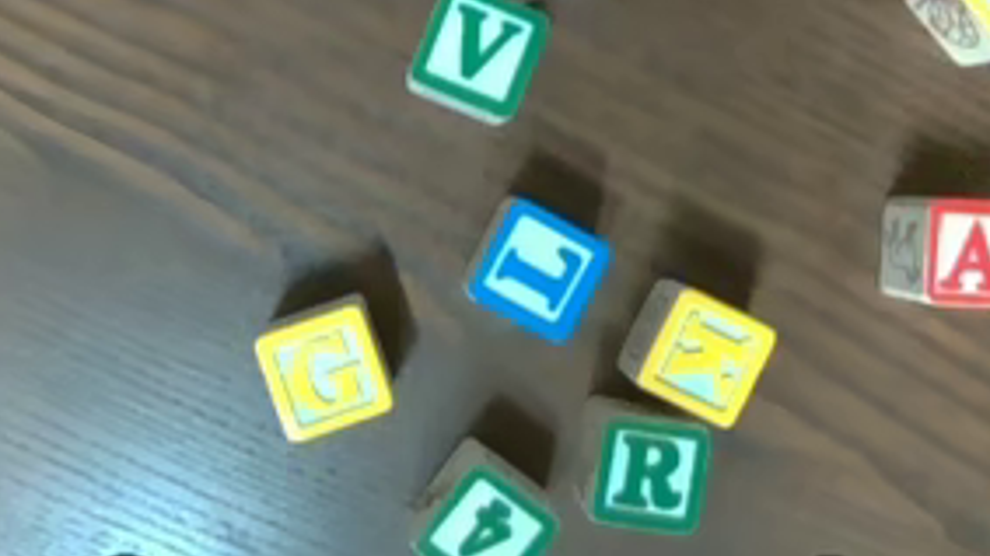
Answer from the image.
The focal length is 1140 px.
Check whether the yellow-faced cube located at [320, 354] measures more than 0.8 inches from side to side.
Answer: Yes.
